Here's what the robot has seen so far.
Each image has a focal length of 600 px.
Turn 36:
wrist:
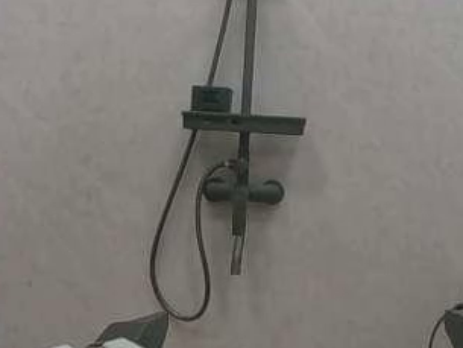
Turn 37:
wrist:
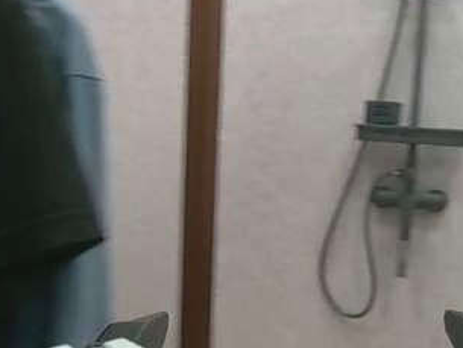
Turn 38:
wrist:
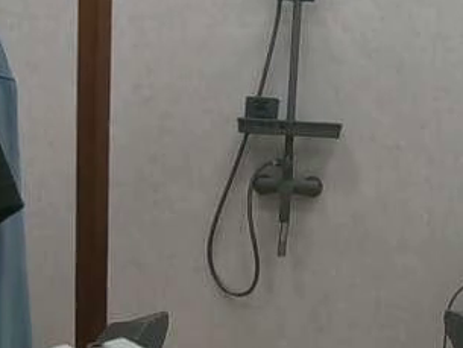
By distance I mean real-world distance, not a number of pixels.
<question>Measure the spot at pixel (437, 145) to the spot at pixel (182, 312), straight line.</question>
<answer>0.88 meters</answer>
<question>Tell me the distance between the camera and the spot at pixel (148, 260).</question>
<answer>1.79 meters</answer>
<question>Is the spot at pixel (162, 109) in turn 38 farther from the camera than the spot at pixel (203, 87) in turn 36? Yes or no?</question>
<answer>yes</answer>
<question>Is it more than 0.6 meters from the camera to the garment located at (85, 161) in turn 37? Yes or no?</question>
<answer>no</answer>
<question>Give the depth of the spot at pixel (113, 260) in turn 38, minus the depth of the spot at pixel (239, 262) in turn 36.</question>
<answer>0.40 meters</answer>
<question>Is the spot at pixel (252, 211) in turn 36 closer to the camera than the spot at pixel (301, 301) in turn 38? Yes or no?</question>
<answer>yes</answer>
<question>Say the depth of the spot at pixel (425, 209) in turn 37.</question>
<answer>1.49 meters</answer>
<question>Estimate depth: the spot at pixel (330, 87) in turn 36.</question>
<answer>1.44 meters</answer>
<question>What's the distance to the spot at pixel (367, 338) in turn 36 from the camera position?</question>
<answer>1.48 meters</answer>
